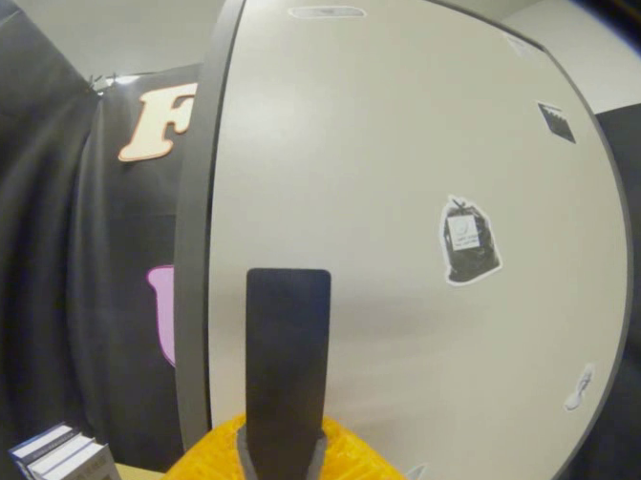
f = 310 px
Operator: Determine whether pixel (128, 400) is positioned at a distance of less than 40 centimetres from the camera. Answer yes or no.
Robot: no
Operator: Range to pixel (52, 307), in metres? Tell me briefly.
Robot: From where the picture was taken, pixel (52, 307) is about 0.537 metres away.
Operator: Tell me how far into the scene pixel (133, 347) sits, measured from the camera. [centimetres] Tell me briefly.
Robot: The range from the camera to pixel (133, 347) is 58.3 centimetres.
